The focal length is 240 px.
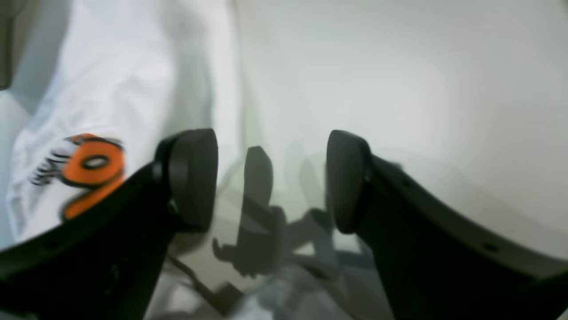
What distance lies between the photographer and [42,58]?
26.9cm

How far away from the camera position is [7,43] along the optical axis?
30.0cm

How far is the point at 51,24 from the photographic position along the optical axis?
0.849 feet

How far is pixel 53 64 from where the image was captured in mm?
261

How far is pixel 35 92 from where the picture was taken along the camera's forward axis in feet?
0.912

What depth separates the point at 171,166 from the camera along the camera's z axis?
3.12 inches
